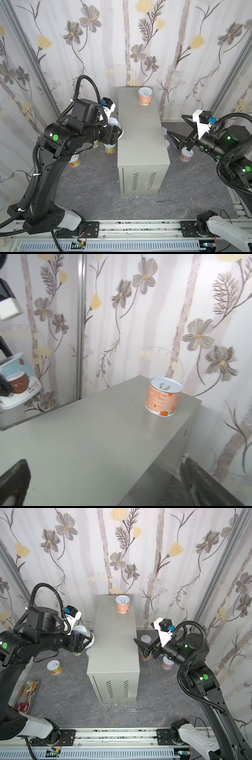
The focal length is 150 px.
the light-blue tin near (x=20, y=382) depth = 0.247 metres
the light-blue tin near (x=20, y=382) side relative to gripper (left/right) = Left
